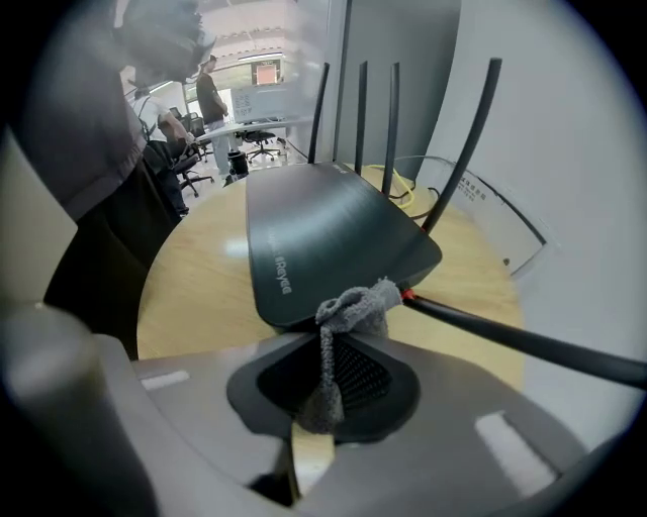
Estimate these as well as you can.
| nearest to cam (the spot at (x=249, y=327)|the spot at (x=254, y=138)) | The spot at (x=249, y=327) |
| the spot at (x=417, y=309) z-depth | 10.9 centimeters |
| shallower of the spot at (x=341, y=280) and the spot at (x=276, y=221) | The spot at (x=341, y=280) |
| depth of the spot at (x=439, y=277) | 16.4 centimeters |
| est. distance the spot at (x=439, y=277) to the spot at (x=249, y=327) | 21.4 centimeters |
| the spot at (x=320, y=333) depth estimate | 9.9 centimeters |
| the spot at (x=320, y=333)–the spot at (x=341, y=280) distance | 4.0 centimeters |
